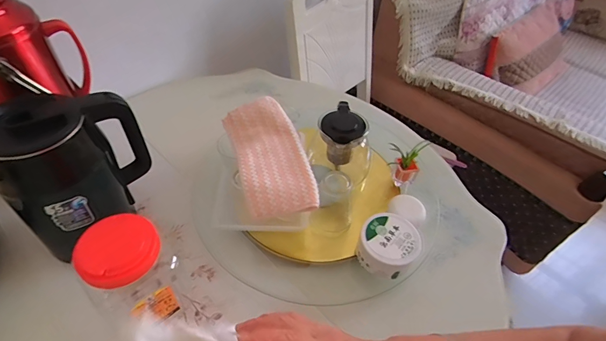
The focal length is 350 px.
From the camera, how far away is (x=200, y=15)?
1.030m

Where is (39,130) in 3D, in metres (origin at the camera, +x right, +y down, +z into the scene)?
(-0.340, -0.052, 0.448)

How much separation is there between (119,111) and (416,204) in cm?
51.2

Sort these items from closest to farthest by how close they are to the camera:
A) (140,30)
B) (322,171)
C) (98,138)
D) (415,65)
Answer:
1. (98,138)
2. (322,171)
3. (140,30)
4. (415,65)

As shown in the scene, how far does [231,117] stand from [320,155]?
8.34 inches

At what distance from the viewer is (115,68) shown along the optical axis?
3.492ft

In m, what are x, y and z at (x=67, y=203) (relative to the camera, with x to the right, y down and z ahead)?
(-0.329, 0.046, 0.486)

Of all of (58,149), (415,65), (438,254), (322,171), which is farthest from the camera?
(415,65)

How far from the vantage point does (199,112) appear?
1031 millimetres

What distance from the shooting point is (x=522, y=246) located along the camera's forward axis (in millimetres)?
1329

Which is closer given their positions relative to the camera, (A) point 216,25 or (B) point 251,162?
(B) point 251,162

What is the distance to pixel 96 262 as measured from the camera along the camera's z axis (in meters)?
0.397

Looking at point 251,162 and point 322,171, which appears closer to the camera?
point 251,162

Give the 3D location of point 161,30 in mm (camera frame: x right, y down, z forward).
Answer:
(-428, -423, 1048)

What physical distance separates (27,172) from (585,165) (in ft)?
4.741

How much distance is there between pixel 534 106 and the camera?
1.260 meters

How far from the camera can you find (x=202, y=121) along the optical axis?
1029mm

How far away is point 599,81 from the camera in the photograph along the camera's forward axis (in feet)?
5.492

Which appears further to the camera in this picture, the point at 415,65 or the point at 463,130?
the point at 415,65

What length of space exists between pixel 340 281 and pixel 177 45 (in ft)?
2.869

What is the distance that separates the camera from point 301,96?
1.018 m

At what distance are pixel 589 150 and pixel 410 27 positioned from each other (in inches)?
31.10

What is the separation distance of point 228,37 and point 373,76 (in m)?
0.704
